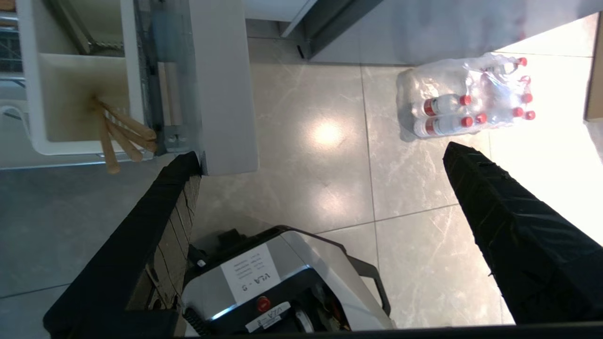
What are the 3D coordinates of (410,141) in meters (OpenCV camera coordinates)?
(0.381, -0.118, 1.056)

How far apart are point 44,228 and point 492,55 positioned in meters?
1.272

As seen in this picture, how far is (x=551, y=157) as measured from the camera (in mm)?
1335

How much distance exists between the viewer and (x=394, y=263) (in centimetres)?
105.7

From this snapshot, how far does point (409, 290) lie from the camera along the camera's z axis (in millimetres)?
1093

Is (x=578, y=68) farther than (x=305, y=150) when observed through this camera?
Yes

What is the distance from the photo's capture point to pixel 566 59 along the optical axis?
131.2 centimetres

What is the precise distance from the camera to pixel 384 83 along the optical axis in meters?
0.999

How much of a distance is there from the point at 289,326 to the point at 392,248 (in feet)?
1.654

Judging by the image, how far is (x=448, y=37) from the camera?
78.6 cm

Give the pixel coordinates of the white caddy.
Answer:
[33,94]

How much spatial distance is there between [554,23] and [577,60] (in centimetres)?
81.3

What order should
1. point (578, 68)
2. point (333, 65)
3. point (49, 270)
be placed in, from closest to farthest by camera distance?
point (49, 270), point (333, 65), point (578, 68)

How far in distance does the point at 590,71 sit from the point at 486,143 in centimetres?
71.8

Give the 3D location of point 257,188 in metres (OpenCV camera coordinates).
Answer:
(-0.117, 0.035, 0.857)

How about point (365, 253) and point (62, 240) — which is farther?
point (365, 253)

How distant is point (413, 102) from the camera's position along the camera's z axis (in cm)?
102.8

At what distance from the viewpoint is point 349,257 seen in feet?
2.421
